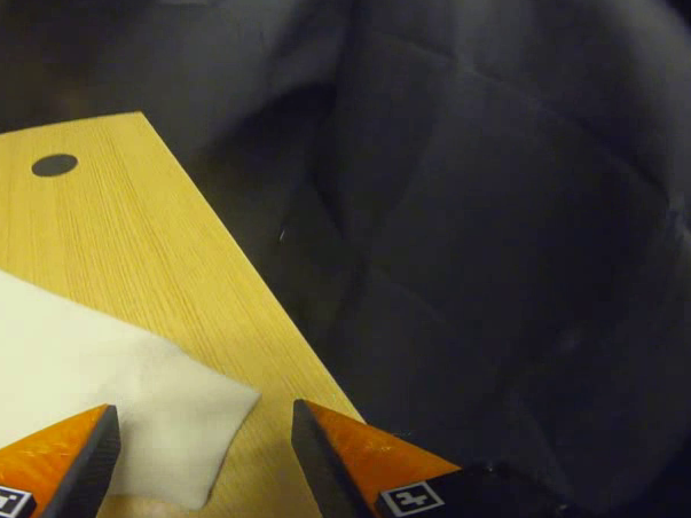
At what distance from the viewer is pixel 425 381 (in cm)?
54.2

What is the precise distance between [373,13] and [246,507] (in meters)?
0.637

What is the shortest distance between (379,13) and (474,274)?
1.423 ft

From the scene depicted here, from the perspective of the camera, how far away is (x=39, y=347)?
14.9cm

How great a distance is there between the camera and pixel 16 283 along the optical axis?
0.171 metres

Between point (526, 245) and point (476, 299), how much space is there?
106 mm

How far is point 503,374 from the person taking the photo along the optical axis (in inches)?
18.62

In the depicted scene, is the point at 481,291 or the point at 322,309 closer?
the point at 481,291

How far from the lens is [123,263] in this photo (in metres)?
0.225

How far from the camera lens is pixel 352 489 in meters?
0.085

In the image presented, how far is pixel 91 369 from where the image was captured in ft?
0.508

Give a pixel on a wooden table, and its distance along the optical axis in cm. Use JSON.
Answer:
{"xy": [116, 225], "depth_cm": 25.2}

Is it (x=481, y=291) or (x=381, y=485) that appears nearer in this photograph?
(x=381, y=485)

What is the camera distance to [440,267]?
19.60 inches

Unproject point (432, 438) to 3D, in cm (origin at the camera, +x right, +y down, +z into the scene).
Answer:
(17.6, 33.2, 54.8)

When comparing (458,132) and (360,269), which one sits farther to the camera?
(360,269)

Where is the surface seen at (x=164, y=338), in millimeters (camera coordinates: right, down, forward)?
(-101, 54, 188)

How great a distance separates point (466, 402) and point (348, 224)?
369 mm
